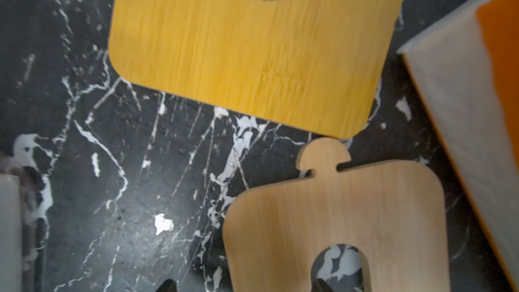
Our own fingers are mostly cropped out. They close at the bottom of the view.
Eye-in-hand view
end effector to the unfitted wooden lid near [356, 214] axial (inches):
0.7
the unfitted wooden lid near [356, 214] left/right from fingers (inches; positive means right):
2.1
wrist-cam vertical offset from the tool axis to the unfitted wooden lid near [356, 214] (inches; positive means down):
-1.0
